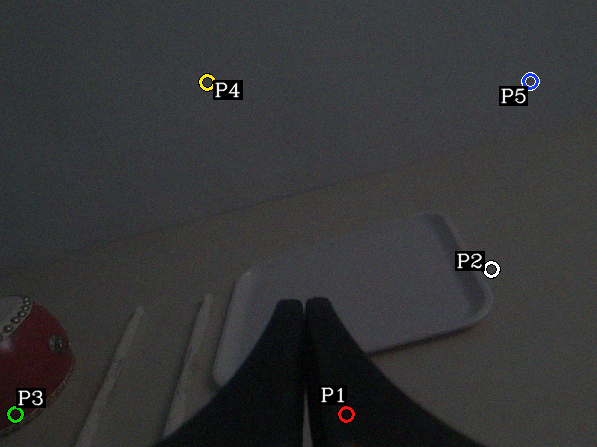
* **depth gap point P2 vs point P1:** 35.4 cm
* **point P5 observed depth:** 59.4 cm
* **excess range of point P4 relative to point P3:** 17.2 cm
